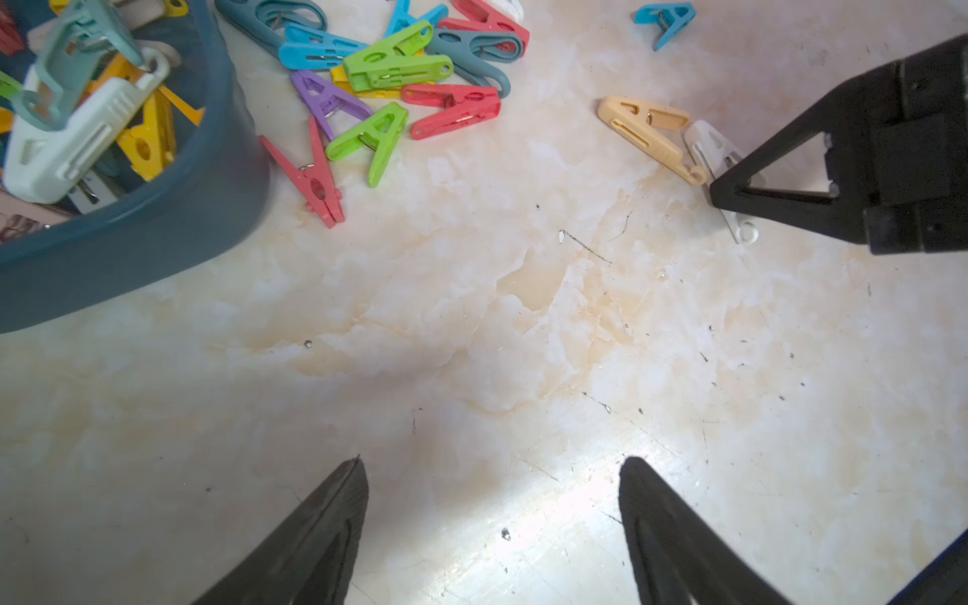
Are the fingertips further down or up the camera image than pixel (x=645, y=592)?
up
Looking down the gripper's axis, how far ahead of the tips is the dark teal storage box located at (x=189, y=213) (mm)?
58 mm
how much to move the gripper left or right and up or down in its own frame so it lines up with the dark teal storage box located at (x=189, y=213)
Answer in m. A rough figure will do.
left 0.11 m, up 0.06 m
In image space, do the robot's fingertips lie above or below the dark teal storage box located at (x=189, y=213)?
below
